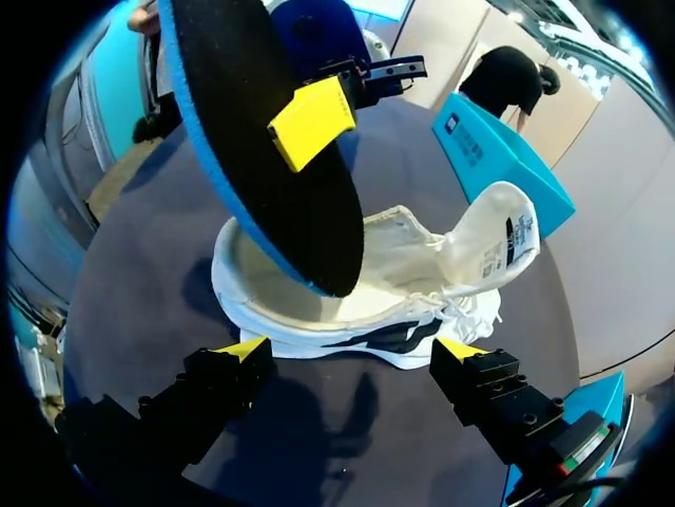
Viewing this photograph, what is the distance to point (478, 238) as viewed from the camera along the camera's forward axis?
5.45 inches

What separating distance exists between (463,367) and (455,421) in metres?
0.195

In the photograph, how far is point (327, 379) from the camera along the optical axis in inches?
7.15

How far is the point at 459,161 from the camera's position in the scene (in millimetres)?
425

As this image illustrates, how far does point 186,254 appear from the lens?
199 millimetres

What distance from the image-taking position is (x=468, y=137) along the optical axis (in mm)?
388

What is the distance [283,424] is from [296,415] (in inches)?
0.62

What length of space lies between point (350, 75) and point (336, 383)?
0.239m

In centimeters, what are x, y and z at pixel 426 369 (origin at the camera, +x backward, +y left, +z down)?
(-20.8, -7.9, 11.7)

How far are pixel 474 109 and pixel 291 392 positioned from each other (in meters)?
0.762

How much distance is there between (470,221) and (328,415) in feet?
0.656

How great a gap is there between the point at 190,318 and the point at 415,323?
8.08 inches

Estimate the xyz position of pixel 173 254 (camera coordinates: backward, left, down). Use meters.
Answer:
(-0.194, 0.205, -0.007)

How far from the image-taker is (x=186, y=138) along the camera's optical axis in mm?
292

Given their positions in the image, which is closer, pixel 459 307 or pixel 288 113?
pixel 288 113

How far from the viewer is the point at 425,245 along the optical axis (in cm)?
15.9

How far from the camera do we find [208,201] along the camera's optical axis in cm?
24.0

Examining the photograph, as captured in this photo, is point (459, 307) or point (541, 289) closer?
point (459, 307)

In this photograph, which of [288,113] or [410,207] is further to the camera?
[410,207]

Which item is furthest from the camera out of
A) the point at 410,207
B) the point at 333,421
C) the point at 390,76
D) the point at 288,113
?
the point at 410,207

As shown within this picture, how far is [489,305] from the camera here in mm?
207

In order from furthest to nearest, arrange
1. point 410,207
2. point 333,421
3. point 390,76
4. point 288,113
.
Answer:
point 410,207
point 333,421
point 390,76
point 288,113

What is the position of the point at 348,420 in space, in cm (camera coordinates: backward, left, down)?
(-16.5, 0.4, 14.8)
